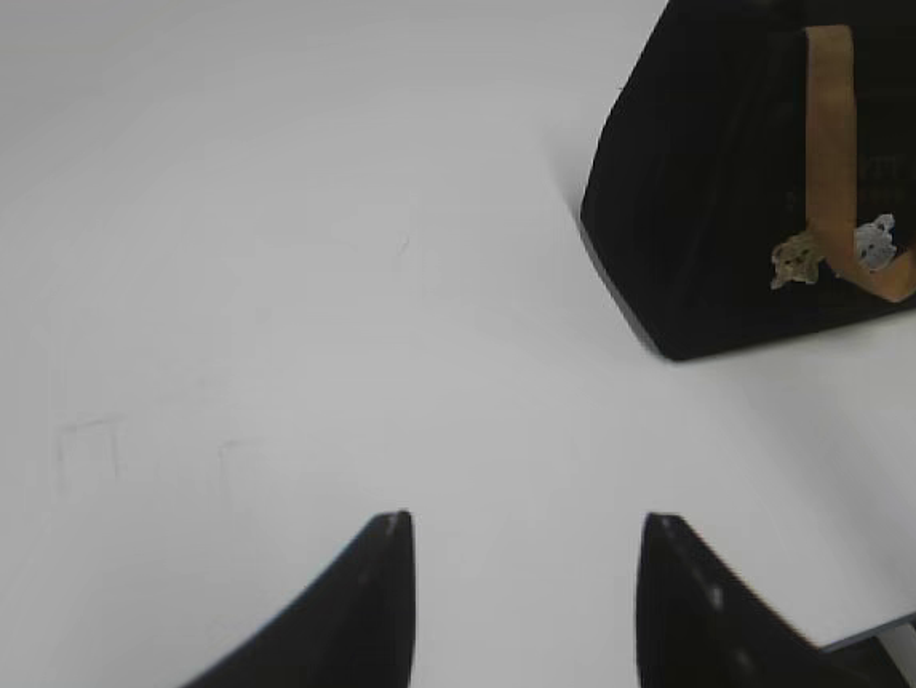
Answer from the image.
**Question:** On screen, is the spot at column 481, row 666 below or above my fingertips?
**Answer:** below

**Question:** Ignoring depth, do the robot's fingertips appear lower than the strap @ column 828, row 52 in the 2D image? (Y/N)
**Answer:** Y

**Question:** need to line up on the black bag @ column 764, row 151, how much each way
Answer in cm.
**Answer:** right by 10.4, up by 3.9

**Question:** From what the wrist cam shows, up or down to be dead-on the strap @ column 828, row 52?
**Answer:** up

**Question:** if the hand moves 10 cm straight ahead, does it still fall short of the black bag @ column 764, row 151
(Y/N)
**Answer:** Y

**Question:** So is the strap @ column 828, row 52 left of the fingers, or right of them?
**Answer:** right

